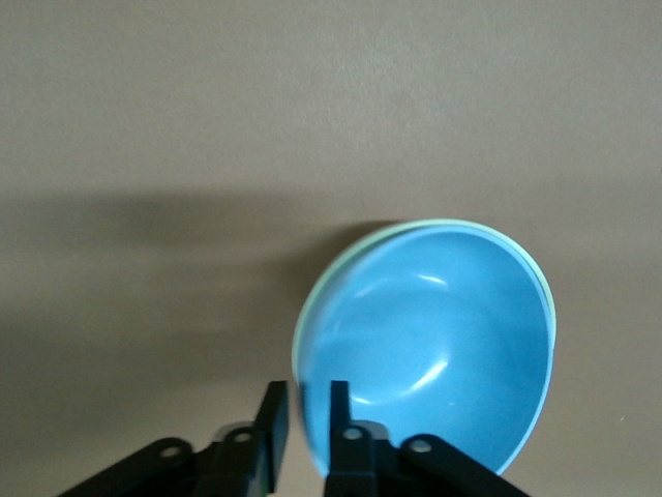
How should I move, left or right, to get my gripper in line with the blue bowl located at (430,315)?

Right.

The blue bowl relative to the end effector axis, up/down, as seen from the wrist camera? Round it.

Up 2cm.

How much farther forward along the gripper's pointing direction is the blue bowl than the fingertips? Round it.

Around 6cm.

